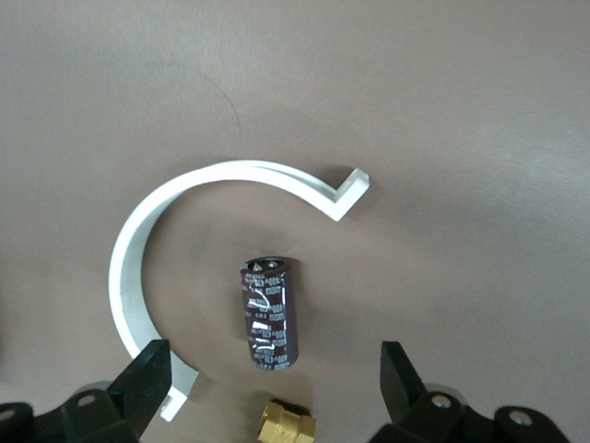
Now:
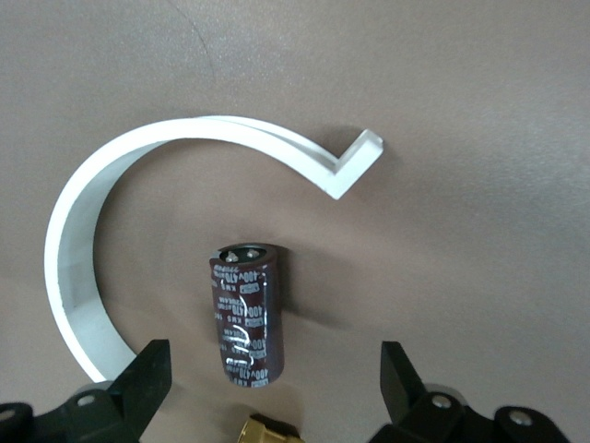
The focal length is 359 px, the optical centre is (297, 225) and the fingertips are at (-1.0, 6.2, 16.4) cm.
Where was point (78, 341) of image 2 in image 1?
[134, 337]
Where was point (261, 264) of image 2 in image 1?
[280, 272]
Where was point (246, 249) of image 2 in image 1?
[267, 261]
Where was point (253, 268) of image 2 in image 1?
[275, 274]
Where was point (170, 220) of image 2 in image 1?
[205, 240]
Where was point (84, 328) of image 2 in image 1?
[136, 327]
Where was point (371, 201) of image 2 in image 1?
[362, 221]
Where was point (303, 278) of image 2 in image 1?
[313, 281]
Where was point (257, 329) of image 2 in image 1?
[279, 322]
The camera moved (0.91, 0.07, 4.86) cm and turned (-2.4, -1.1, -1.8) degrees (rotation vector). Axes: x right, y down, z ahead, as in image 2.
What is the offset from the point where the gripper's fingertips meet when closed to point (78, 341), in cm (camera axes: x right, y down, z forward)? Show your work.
In image 1: (134, 337)
Lens distortion: small
Corrected for the turn = (134, 337) rotated by (2.4, 1.1, 1.8) degrees = (141, 315)
Disparity in x = 141 - 78 = 63 px
Pixels from centre = 141 - 297 = -156 px
Depth = (focal length * move right - pixels from centre * move ahead) / disparity = (359 * 0.91 - (-156) * 4.86) / 63 = (326.69 - (-758.16)) / 63 = 1084.85 / 63 = 17.2 cm
Right of the camera ~ -10.7 cm
Down from the camera ~ 5.6 cm
Offset = (right, down, depth) - fingertips = (-10.7, 5.6, 17.2) - (-1.0, 6.2, 16.4) = (-9.7, -0.6, 0.8) cm
Is that point where the fingertips would close? no
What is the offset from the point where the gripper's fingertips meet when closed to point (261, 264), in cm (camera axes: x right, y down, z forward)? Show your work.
In image 1: (280, 272)
Lens distortion: small
Corrected for the turn = (280, 272) rotated by (2.4, 1.1, 1.8) degrees = (286, 256)
Disparity in x = 286 - 261 = 25 px
Pixels from centre = 286 - 297 = -11 px
Depth = (focal length * move right - pixels from centre * move ahead) / disparity = (359 * 0.91 - (-11) * 4.86) / 25 = (326.69 - (-53.46)) / 25 = 380.15 / 25 = 15.2 cm
Right of the camera = (x - centre x) * depth / focal length = (261 - 297) * 15.2 / 359 = -1.5 cm
Down from the camera = (y - centre y) * depth / focal length = (264 - 225) * 15.2 / 359 = 1.7 cm
Offset = (right, down, depth) - fingertips = (-1.5, 1.7, 15.2) - (-1.0, 6.2, 16.4) = (-0.5, -4.5, -1.2) cm
Is that point where the fingertips would close? no
